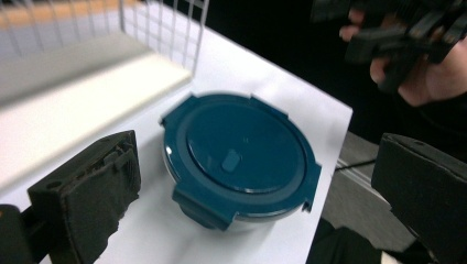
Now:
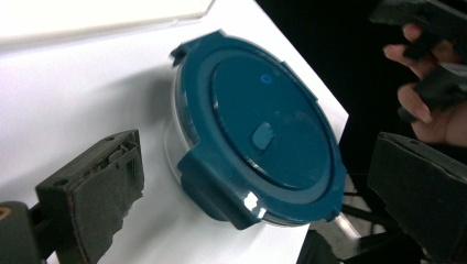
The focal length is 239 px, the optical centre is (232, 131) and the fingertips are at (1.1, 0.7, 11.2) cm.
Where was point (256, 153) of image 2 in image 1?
[227, 175]
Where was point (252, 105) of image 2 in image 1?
[223, 140]
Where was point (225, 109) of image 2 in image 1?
[199, 150]
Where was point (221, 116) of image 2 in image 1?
[196, 156]
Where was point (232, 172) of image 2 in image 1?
[208, 193]
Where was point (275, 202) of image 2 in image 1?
[250, 208]
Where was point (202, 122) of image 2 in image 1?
[182, 166]
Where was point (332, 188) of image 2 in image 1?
[304, 182]
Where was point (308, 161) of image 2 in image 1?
[279, 167]
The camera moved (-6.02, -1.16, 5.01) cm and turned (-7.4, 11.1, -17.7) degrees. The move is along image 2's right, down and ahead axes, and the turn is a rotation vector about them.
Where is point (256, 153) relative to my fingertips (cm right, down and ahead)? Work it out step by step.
Same point in image 1: (227, 175)
Lens distortion: small
With the camera's turn undone = (227, 175) rotated by (7.4, -11.1, 17.7) degrees = (172, 134)
Parallax in x = 172 - 256 = -84 px
Pixels from centre = 172 - 232 = -60 px
Depth = (focal length * move right - pixels from centre * move ahead) / parallax = (239 * (-6.02) - (-60) * 5.01) / (-84) = (-1438.78 - (-300.6)) / (-84) = -1138.18 / (-84) = 13.5 cm
Right of the camera = (x - centre x) * depth / focal length = (256 - 232) * 13.5 / 239 = 1.4 cm
Down from the camera = (y - centre y) * depth / focal length = (153 - 131) * 13.5 / 239 = 1.2 cm
From the fingertips = (right, down, depth) - fingertips = (1.4, 1.2, 13.5) - (1.1, 0.7, 11.2) = (0.3, 0.5, 2.3) cm
Is that point where the fingertips would close? no
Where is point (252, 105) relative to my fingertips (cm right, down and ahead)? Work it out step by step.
Same point in image 1: (223, 140)
Lens distortion: small
With the camera's turn undone = (223, 140) rotated by (7.4, -11.1, 17.7) degrees = (179, 99)
Parallax in x = 179 - 252 = -73 px
Pixels from centre = 179 - 232 = -53 px
Depth = (focal length * move right - pixels from centre * move ahead) / parallax = (239 * (-6.02) - (-53) * 5.01) / (-73) = (-1438.78 - (-265.53)) / (-73) = -1173.25 / (-73) = 16.1 cm
Right of the camera = (x - centre x) * depth / focal length = (252 - 232) * 16.1 / 239 = 1.3 cm
Down from the camera = (y - centre y) * depth / focal length = (105 - 131) * 16.1 / 239 = -1.8 cm
From the fingertips = (right, down, depth) - fingertips = (1.3, -1.8, 16.1) - (1.1, 0.7, 11.2) = (0.2, -2.5, 4.9) cm
Is that point where the fingertips would close? no
